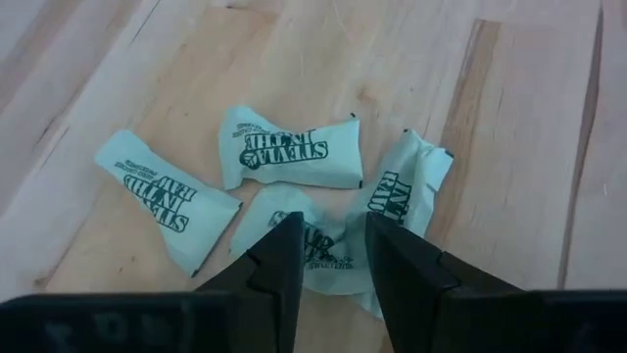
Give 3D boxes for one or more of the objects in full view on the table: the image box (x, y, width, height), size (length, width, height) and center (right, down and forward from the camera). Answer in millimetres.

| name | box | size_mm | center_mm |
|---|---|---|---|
| white paper sweetener packet | [95, 130, 146, 147] | [59, 31, 16] | [-60, 8, 124] |

